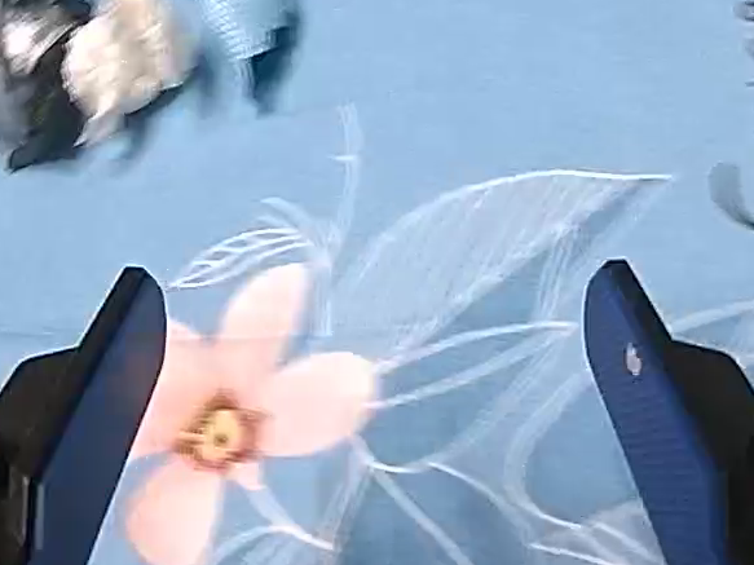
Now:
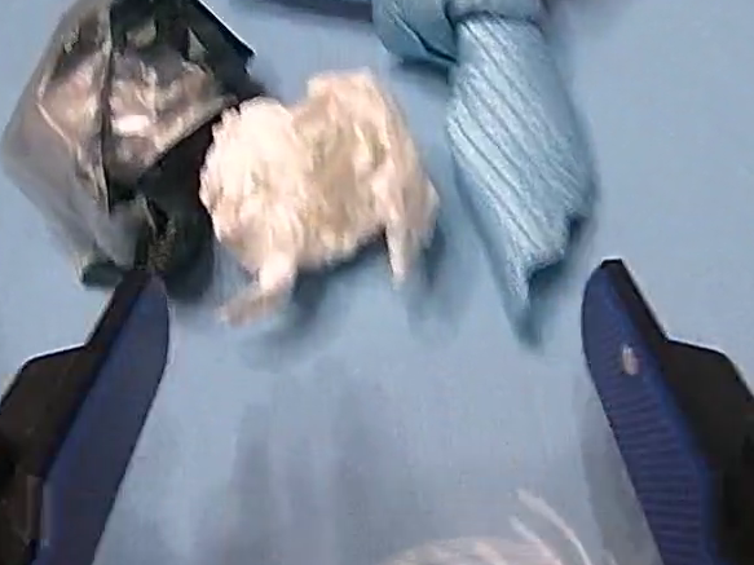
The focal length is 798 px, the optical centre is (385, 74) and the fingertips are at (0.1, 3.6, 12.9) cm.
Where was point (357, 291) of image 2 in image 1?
[164, 117]
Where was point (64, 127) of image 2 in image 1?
out of view
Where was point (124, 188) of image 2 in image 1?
[16, 80]
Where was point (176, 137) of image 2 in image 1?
[44, 48]
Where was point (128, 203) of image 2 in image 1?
[19, 87]
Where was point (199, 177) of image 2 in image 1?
[61, 68]
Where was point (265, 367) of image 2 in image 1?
[116, 176]
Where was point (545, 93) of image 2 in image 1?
out of view
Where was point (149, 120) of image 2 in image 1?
[27, 43]
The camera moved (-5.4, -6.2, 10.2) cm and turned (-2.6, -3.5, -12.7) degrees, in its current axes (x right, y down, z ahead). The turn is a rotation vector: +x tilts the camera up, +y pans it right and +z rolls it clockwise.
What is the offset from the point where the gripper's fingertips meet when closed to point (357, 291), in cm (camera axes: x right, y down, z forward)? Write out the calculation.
Match in image 1: (164, 117)
Lens distortion: small
Without the rotation = (164, 117) rotated by (2.6, 3.5, 12.7) degrees = (215, 37)
Parallax in y = 37 - 291 = -254 px
Pixels from centre = 37 - 74 = -37 px
Depth = (focal length × move down - pixels from centre × move ahead) / parallax = (798 × (-6.2) - (-37) × 10.2) / (-254) = (-4947.6 - (-377.4)) / (-254) = -4570.2 / (-254) = 18.0 cm
Right of the camera = (x - centre x) × depth / focal length = (357 - 385) × 18.0 / 798 = -0.6 cm
Down from the camera = (y - centre y) × depth / focal length = (291 - 74) × 18.0 / 798 = 4.9 cm
Offset = (right, down, depth) - fingertips = (-0.6, 4.9, 18.0) - (0.1, 3.6, 12.9) = (-0.7, 1.3, 5.1) cm
Would the fingertips close on that exact spot? no
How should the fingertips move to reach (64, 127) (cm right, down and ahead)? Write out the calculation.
Match in image 1: out of view, so can't triangulate
Depth by eye ≈ 17.4 cm
Right of the camera ≈ -7.5 cm
Down from the camera ≈ 1.2 cm
Offset = (right, down, depth) - fingertips = (-7.5, 1.2, 17.4) - (0.1, 3.6, 12.9) = (-7.6, -2.4, 4.5) cm
Would the fingertips close on that exact spot? no
